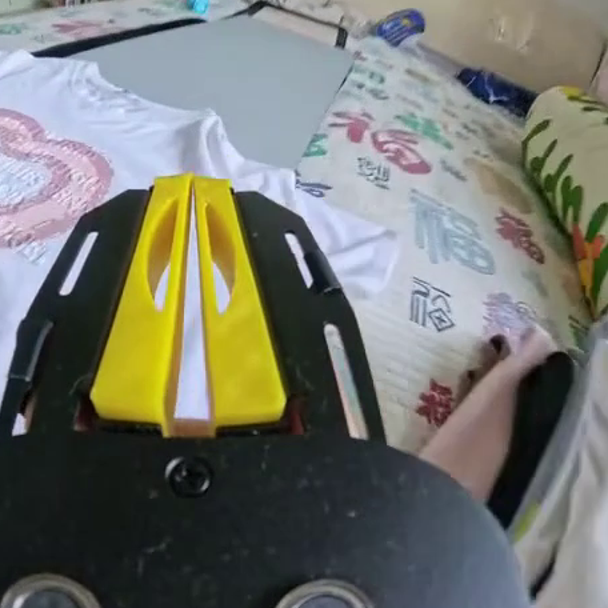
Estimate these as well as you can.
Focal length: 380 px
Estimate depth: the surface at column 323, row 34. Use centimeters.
approximately 155.6 centimeters
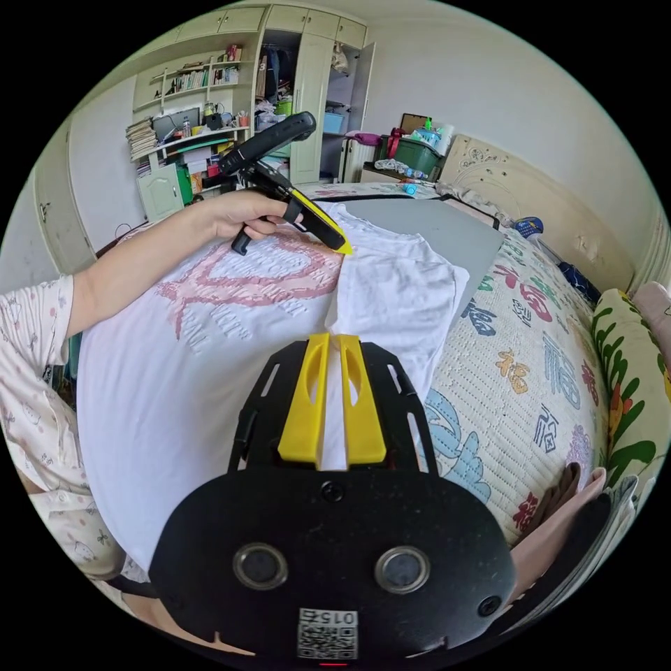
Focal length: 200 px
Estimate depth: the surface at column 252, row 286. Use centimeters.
approximately 30.9 centimeters
